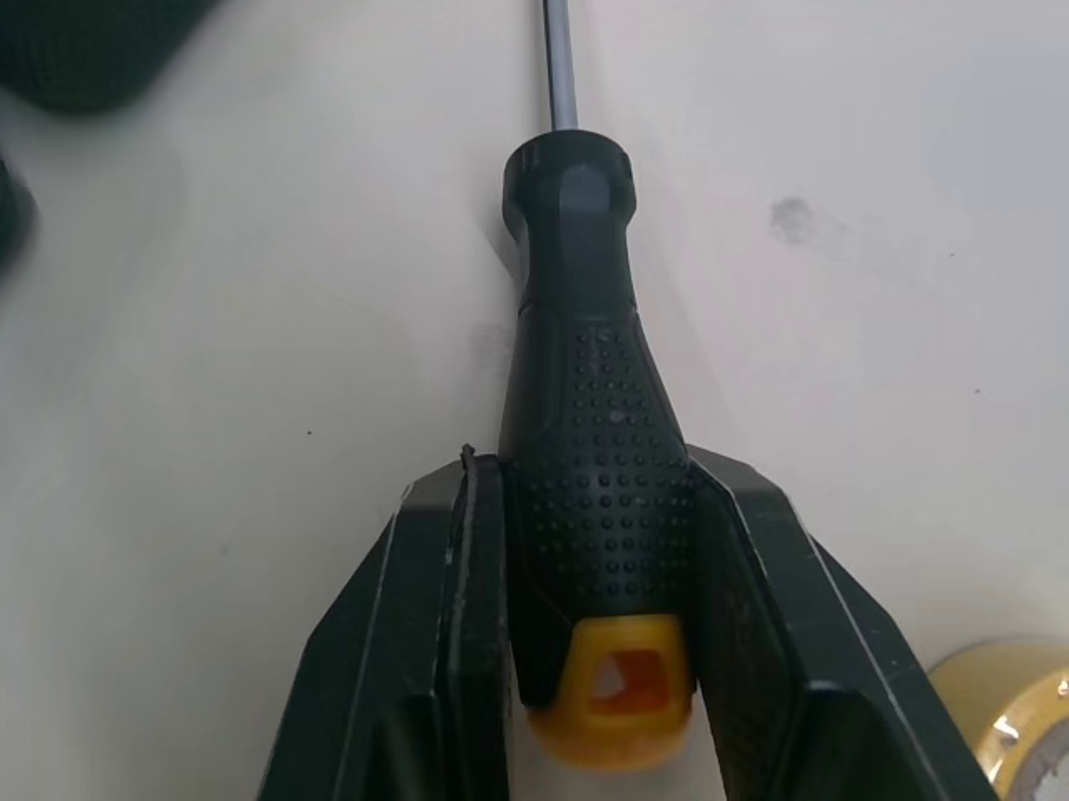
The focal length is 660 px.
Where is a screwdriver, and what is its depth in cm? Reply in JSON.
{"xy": [595, 466], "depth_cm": 7.7}
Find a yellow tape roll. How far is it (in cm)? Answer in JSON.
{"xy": [1004, 691], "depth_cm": 8.4}
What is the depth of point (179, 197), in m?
0.110
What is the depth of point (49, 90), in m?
0.104
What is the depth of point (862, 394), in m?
0.102
